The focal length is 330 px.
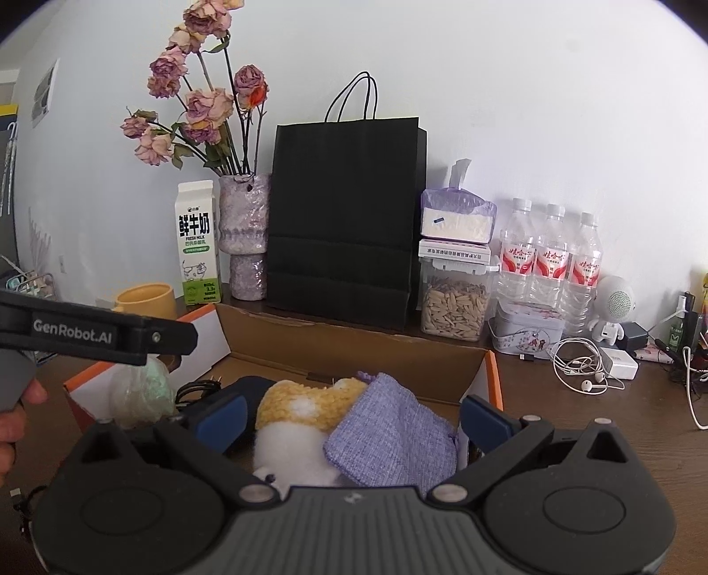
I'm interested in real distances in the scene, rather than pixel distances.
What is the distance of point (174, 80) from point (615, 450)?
2.409 ft

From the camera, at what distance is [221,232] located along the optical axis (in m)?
0.556

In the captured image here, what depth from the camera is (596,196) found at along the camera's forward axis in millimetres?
424

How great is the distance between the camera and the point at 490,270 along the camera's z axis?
424 millimetres

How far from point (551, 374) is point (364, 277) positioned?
0.311 metres

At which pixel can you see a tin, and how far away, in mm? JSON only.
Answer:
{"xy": [529, 330], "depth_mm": 422}

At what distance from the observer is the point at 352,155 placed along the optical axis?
454mm

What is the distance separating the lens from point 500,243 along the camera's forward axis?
49.8cm

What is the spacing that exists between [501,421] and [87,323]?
0.161m

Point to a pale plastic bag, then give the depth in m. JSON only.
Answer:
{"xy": [136, 391], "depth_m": 0.221}

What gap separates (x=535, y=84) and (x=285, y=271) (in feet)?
1.838

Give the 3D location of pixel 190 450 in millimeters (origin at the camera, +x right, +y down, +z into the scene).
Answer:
(-40, 32, 68)

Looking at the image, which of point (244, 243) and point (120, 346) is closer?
point (120, 346)

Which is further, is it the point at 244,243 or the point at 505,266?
the point at 244,243

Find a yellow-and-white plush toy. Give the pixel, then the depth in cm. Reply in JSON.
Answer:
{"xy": [305, 411], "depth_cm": 21.6}

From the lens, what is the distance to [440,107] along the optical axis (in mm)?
467

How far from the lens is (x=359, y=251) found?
19.45 inches

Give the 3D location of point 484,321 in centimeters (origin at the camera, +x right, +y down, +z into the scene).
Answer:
(20.5, 0.4, 49.5)

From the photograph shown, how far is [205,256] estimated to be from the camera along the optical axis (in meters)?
0.549

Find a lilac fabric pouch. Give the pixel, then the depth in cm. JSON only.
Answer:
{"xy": [393, 434], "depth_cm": 21.1}

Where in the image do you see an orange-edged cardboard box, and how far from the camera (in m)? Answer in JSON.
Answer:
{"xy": [354, 349], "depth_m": 0.340}
